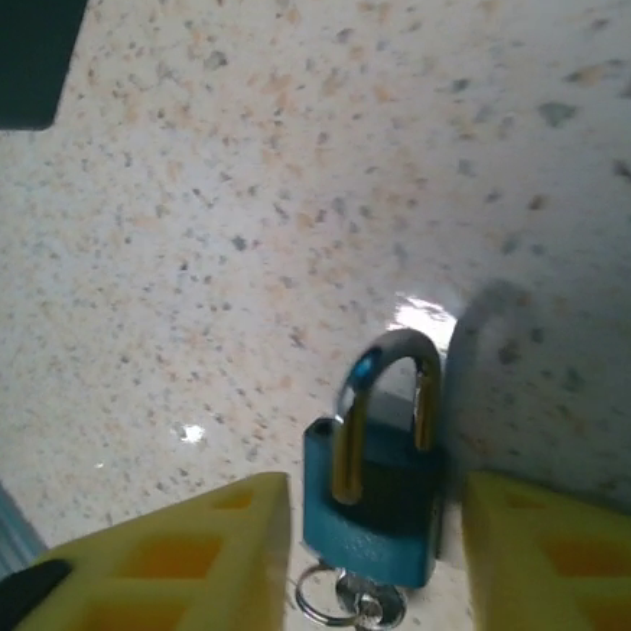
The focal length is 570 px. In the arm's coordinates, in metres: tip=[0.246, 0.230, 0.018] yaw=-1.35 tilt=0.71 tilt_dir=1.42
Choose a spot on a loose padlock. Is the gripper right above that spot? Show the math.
Loose padlock: pixel (374, 498)
Going straight down, the gripper lands at: (377, 500)
Gap right in the image ≈ 0.000 m
Gap up in the image ≈ 0.001 m
Image right, in the arm's axes = (cos(yaw), sin(yaw)) = (cos(-1.35), sin(-1.35)) = (0.219, -0.976)
Image up, in the arm's axes = (-sin(yaw), cos(yaw)) = (0.976, 0.219)
Move = gap right × image right + gap up × image up = 0.000 × (0.219, -0.976) + 0.001 × (0.976, 0.219) = (0.001, 0.000) m
Goal = tip + move = (0.246, 0.230) + (0.001, 0.000) = (0.247, 0.230) m
Distance to move = √(0.001² + 0.000²) = 0.001 m
Lined up (within 0.02 m)? 0.001 < 0.02, so yes
